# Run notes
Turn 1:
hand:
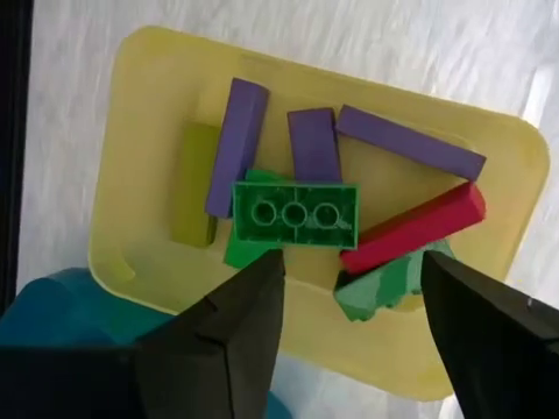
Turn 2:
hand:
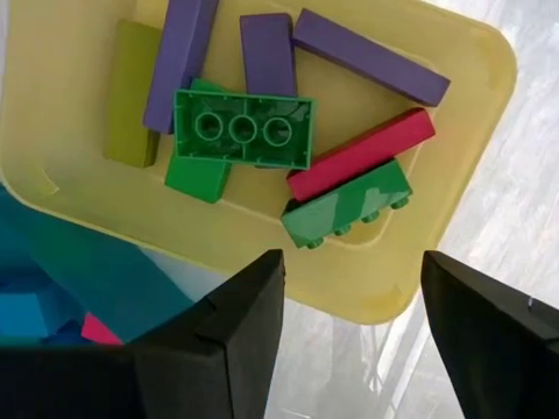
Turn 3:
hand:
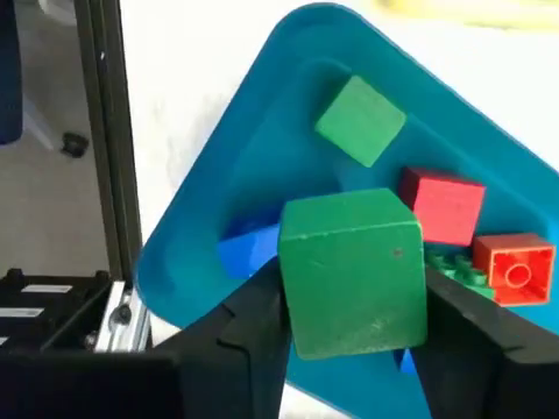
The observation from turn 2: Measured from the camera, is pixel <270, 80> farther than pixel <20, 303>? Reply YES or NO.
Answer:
NO
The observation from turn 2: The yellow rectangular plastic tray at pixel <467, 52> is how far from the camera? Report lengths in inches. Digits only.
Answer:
7.3
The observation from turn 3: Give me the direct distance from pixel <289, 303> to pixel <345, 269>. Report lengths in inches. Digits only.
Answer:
0.5
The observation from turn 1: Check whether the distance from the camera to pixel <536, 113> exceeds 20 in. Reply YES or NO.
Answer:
NO
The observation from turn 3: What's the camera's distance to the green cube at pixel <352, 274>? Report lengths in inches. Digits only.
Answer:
3.1
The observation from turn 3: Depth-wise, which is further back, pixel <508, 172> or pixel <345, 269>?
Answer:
pixel <508, 172>
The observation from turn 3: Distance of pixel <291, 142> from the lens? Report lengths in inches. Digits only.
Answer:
7.5
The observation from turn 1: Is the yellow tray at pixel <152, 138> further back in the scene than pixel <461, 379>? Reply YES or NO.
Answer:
YES
